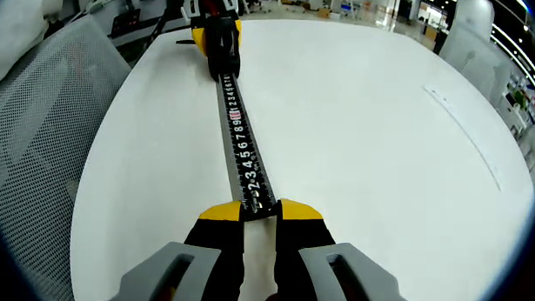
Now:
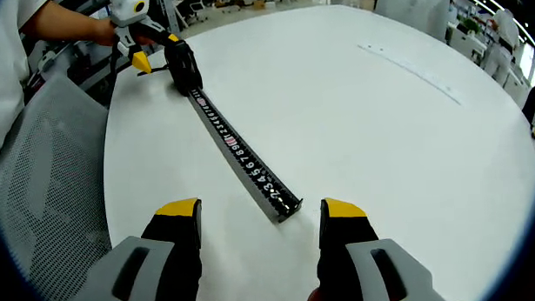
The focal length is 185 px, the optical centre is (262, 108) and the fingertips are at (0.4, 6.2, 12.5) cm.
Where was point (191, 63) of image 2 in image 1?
[233, 43]
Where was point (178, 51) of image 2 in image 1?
[220, 26]
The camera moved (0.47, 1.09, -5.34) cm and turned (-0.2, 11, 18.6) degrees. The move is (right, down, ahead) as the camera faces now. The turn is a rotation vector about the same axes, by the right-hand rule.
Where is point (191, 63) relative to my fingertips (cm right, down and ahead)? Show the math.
In image 1: (233, 43)
Lens distortion: too large to triangulate
Estimated depth ~ 28.9 cm
Right of the camera ~ -11.9 cm
Down from the camera ~ -7.6 cm
Offset = (right, down, depth) - fingertips = (-11.9, -7.6, 28.9) - (0.4, 6.2, 12.5) = (-12.3, -13.8, 16.4) cm
Between the fingers? no
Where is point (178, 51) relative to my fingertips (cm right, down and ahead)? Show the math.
In image 1: (220, 26)
Lens distortion: too large to triangulate
Estimated depth ~ 28.4 cm
Right of the camera ~ -14.3 cm
Down from the camera ~ -9.7 cm
Offset = (right, down, depth) - fingertips = (-14.3, -9.7, 28.4) - (0.4, 6.2, 12.5) = (-14.7, -15.9, 15.9) cm
Between the fingers? no
